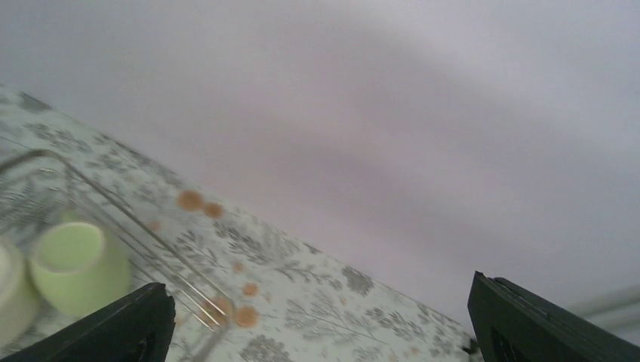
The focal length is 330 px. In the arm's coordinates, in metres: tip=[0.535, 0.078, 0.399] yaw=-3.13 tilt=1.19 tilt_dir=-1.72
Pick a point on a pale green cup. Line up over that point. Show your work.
Pale green cup: pixel (78, 262)
Going straight down, the gripper lands: below the image
Error right in the image ≈ -0.160 m
Error up in the image ≈ 0.102 m
Image right, in the arm's axes = (cos(yaw), sin(yaw)) = (cos(-3.13), sin(-3.13)) = (-1.000, -0.012)
Image up, in the arm's axes = (-sin(yaw), cos(yaw)) = (0.012, -1.000)
Move = error right · image right + error up · image up = -0.160 · (-1.000, -0.012) + 0.102 · (0.012, -1.000) = (0.161, -0.100) m
Target = tip + move = (0.535, 0.078) + (0.161, -0.100) = (0.696, -0.022) m
Distance to move = √(0.161² + (-0.100)²) = 0.190 m
Lined up already (within 0.02 m)? 0.190 ≥ 0.02, so no
